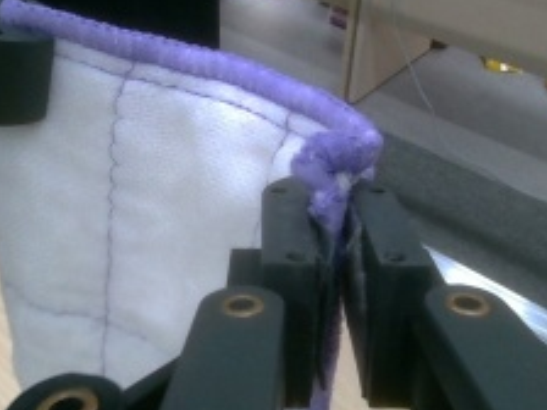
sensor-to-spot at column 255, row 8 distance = 95.2 inches
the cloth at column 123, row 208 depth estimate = 4.9 inches
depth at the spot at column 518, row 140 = 69.0 inches
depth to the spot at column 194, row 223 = 4.7 inches
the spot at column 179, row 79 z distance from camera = 4.4 inches
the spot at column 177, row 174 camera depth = 4.6 inches
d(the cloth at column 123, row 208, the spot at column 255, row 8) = 97.1 inches
